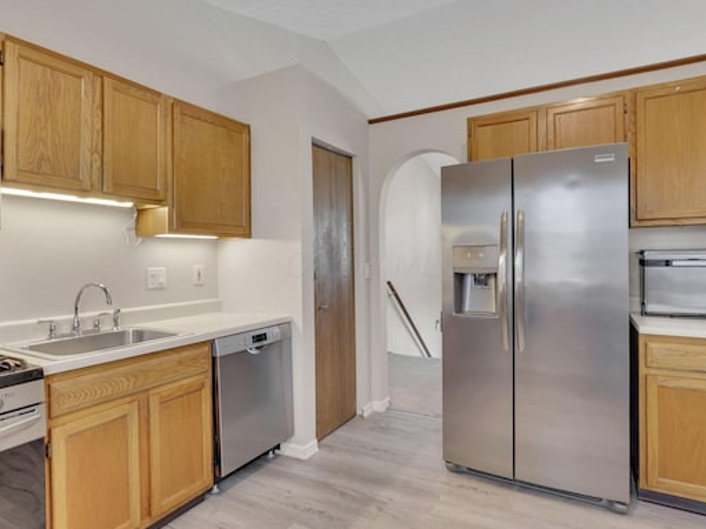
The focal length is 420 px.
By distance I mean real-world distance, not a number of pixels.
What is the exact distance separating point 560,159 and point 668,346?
1.07m

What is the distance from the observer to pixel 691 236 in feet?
7.83

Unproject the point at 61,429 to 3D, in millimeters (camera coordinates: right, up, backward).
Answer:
(-1101, -624, -1640)

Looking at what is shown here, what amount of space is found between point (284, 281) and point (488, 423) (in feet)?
4.96

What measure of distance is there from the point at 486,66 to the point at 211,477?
3098mm

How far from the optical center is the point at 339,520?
6.75ft

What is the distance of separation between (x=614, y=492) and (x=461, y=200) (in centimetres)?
169

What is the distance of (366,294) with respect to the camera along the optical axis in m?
3.48

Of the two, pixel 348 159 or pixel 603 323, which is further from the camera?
pixel 348 159

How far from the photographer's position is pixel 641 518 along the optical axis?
6.46ft

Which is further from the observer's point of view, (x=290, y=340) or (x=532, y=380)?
(x=290, y=340)

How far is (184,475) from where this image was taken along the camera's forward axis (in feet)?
6.92

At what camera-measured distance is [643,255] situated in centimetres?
234

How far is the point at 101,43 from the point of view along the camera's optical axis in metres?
2.37

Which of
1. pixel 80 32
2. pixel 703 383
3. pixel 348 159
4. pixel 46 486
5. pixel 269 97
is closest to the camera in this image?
pixel 46 486

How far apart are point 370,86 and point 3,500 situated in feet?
10.5

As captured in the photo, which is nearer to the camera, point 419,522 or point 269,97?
point 419,522

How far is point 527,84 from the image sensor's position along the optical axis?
287 cm

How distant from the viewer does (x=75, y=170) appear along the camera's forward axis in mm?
1985

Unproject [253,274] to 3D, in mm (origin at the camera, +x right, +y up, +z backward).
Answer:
(-682, -71, -2908)

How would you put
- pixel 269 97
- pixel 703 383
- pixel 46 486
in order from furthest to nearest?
pixel 269 97, pixel 703 383, pixel 46 486

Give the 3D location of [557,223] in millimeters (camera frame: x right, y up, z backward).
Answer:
(1071, 213, -2123)

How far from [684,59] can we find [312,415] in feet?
10.4
